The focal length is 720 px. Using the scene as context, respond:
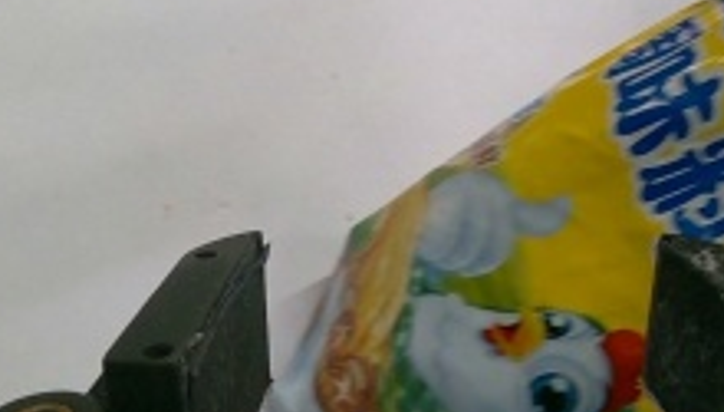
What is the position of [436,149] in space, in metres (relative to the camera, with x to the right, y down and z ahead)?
(0.029, -0.021, 0.281)

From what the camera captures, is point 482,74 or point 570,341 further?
point 482,74

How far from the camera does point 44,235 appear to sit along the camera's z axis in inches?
7.57

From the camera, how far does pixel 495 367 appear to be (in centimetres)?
14.6

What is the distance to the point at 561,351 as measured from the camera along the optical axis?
139 mm

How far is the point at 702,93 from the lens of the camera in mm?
139

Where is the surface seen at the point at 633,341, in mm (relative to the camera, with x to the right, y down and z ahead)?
(52, 26, 133)

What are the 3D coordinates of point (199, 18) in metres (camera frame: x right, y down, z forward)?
(-0.055, -0.063, 0.253)

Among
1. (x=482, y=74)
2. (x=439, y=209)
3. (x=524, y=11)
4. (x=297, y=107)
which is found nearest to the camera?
(x=439, y=209)

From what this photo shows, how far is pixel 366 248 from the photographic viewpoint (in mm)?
195

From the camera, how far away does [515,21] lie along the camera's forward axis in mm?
347

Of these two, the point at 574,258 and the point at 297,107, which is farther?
the point at 297,107

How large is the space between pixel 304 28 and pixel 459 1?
90 millimetres

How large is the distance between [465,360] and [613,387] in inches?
1.25

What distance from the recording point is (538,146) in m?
0.156

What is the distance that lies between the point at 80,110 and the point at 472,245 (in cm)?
12.6

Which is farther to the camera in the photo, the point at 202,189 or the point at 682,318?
the point at 202,189

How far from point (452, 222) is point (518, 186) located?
1.8 cm

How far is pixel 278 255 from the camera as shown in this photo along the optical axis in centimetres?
22.5

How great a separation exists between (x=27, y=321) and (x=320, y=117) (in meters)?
0.122

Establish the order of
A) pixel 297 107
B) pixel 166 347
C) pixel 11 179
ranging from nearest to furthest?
pixel 166 347
pixel 11 179
pixel 297 107

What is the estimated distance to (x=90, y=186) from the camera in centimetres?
20.5

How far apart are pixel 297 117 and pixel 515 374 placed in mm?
139
